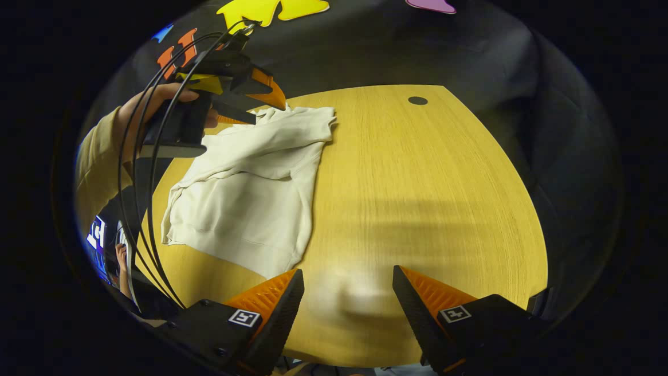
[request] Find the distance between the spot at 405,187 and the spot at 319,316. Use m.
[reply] 0.241 m
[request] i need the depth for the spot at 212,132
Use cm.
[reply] 61.9 cm
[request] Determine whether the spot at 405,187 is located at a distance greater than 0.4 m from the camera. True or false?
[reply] false
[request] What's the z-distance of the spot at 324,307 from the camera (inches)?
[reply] 7.3 in
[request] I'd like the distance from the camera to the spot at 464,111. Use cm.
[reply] 35.2 cm
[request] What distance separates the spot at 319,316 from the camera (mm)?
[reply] 179 mm
